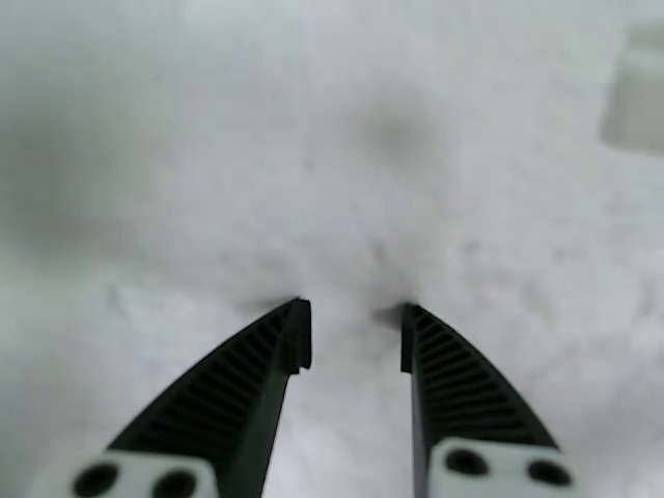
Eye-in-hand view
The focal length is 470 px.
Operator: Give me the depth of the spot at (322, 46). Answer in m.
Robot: 0.111 m
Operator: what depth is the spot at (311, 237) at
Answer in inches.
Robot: 5.4 in
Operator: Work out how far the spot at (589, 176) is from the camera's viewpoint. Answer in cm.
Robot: 12.7 cm
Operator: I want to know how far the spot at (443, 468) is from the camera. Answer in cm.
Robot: 7.3 cm
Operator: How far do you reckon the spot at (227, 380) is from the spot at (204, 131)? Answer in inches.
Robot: 2.5 in
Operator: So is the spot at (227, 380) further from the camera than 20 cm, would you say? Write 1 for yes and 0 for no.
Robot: 0
